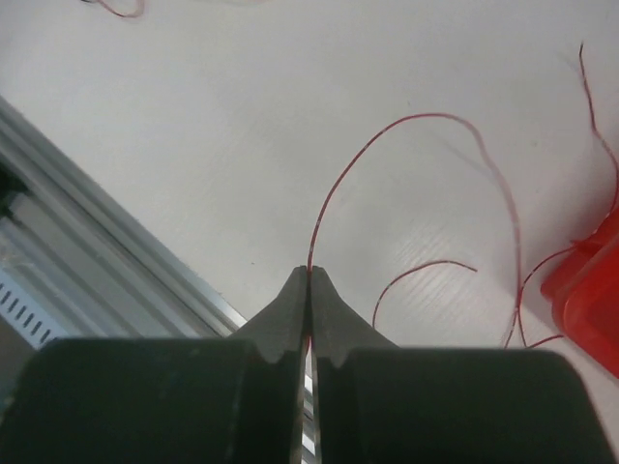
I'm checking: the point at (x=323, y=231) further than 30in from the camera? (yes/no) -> no
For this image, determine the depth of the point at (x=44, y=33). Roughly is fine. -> 35cm
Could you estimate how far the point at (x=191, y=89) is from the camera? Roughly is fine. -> 33cm
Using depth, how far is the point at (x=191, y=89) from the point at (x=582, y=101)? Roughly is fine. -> 31cm
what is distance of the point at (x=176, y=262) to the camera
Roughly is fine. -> 34cm
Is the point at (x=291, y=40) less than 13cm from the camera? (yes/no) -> no
